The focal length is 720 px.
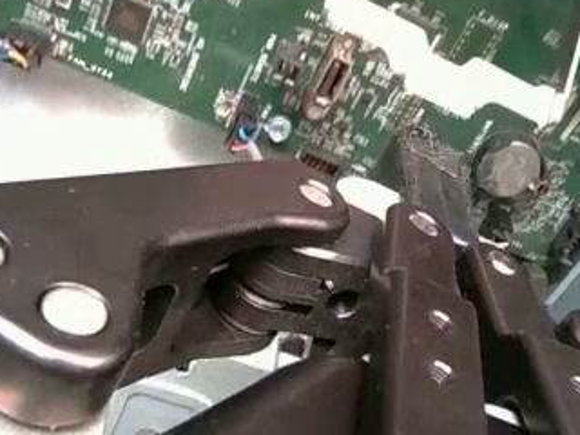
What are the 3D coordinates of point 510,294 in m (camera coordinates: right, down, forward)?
(0.038, 0.013, 0.122)

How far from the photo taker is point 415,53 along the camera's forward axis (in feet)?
0.684

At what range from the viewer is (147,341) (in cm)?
9.9

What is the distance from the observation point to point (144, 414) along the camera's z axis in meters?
0.179

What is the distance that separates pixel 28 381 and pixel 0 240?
0.057 feet

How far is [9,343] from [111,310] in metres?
0.011

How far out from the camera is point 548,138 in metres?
0.221

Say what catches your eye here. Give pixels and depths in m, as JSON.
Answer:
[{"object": "cpu cover", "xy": [461, 69], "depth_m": 0.210}]

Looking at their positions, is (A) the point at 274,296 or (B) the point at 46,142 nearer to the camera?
(A) the point at 274,296

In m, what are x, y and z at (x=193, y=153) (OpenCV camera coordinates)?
(-0.032, -0.022, 0.248)

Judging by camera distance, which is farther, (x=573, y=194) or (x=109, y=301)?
(x=573, y=194)

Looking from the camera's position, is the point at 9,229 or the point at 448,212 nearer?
the point at 9,229

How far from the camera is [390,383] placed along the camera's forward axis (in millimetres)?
80

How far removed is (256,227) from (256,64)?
0.393 feet

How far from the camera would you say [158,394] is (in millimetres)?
175

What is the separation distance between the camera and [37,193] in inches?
3.48

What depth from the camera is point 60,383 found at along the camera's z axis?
2.70 inches
